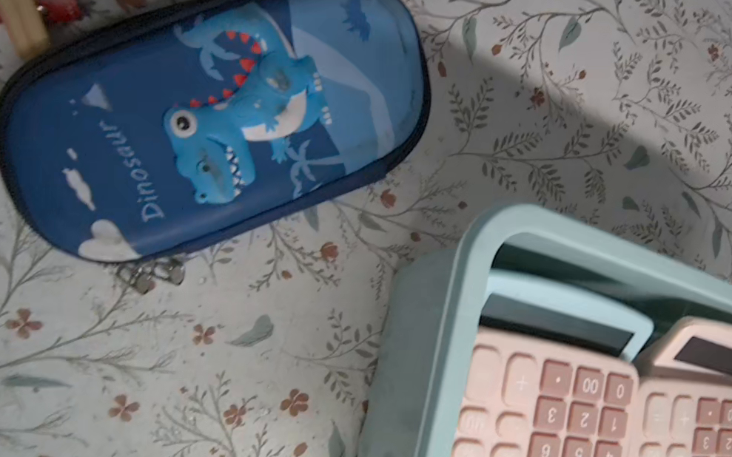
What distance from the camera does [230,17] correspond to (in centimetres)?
28.3

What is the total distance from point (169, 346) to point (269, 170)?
0.111 metres

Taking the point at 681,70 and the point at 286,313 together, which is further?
the point at 681,70

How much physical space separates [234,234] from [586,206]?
281 mm

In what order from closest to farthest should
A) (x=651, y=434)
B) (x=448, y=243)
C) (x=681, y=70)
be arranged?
(x=651, y=434)
(x=448, y=243)
(x=681, y=70)

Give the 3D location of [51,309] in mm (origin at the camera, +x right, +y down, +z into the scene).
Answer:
(-160, 42, 285)

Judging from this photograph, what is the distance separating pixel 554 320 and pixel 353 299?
141 mm

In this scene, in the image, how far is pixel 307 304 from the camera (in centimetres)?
32.5

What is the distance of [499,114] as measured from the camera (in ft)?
1.242

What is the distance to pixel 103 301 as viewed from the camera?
29.1 centimetres

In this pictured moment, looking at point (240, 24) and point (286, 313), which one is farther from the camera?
point (286, 313)

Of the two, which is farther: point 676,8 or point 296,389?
point 676,8

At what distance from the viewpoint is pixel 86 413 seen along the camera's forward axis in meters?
0.286

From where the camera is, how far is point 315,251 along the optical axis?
0.328 m

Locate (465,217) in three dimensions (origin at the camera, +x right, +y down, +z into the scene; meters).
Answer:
(0.075, -0.007, 0.364)

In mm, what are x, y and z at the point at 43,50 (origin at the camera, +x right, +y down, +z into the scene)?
(-152, -77, 281)

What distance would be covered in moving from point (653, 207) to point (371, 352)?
0.291 m

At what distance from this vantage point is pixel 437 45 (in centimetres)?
36.4

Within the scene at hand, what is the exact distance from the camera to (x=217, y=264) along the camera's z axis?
1.017 ft

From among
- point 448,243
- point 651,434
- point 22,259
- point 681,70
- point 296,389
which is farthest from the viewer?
point 681,70

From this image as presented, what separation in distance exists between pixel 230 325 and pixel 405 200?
136 millimetres

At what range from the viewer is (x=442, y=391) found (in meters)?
0.195

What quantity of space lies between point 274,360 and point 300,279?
5.0 centimetres
